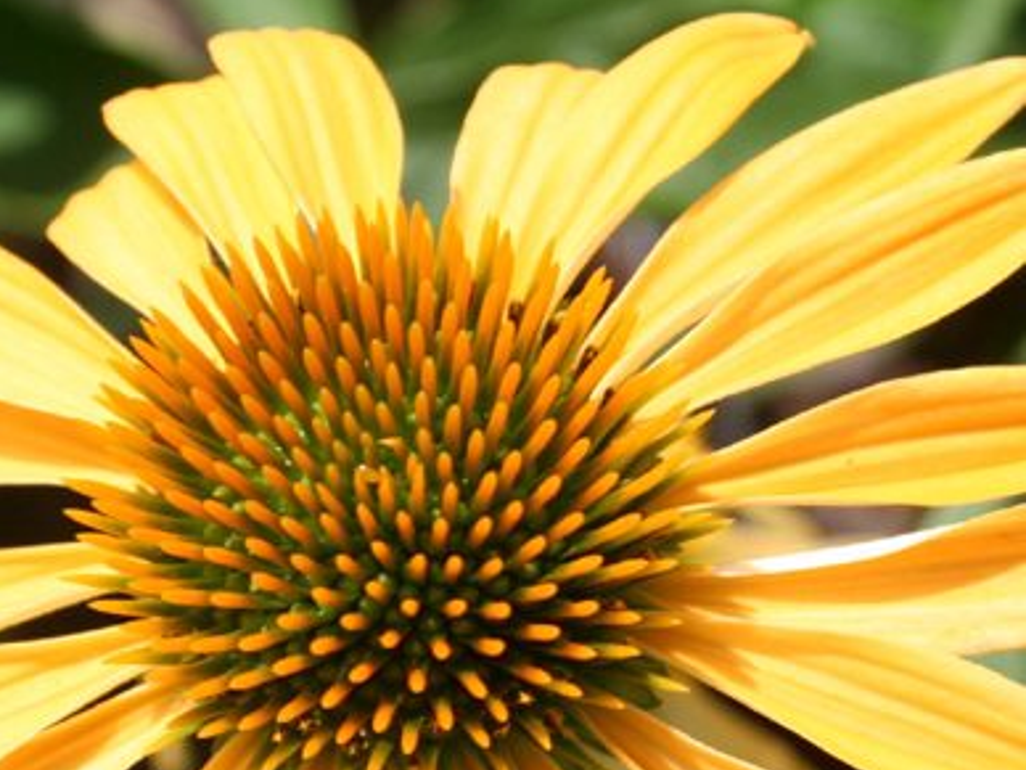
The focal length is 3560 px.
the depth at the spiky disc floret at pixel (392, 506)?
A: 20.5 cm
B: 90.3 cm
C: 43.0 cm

A

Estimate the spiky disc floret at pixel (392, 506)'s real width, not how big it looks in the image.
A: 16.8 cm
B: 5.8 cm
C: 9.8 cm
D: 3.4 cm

D

